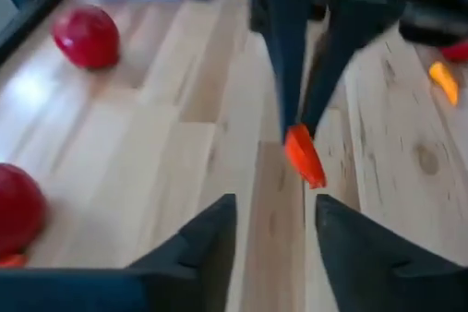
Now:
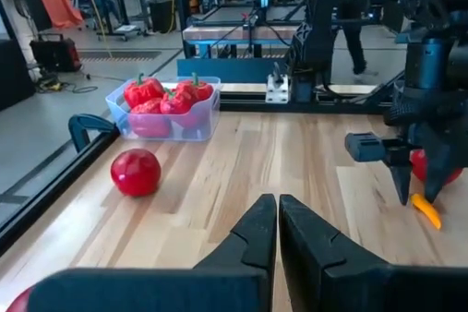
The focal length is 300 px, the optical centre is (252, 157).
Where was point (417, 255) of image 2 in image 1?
[425, 136]
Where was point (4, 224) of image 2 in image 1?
out of view
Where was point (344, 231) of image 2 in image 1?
[342, 107]
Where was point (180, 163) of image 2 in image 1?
[146, 28]
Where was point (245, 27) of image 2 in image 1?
out of view
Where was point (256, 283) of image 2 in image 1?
on the gripper
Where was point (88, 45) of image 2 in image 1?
out of view
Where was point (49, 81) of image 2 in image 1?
out of view
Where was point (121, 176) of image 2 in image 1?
[67, 42]
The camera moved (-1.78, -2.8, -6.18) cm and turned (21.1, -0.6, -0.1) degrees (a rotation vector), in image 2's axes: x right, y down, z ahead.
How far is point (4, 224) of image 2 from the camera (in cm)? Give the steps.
Match in image 1: out of view, so can't triangulate
Estimated depth ≈ 36.2 cm
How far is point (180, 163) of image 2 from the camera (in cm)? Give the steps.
Match in image 1: (146, 28)
Lens distortion: small
Without the rotation = (146, 28) rotated by (-21.1, 0.6, 0.1) degrees = (158, 146)
Shift in x = 158 - 180 = -22 px
Pixels from centre = 158 - 252 = -94 px
Depth = (focal length × move right - pixels from centre × move ahead) / shift = (300 × (-1.78) - (-94) × (-6.18)) / (-22) = (-534 - 580.92) / (-22) = -1114.92 / (-22) = 50.7 cm
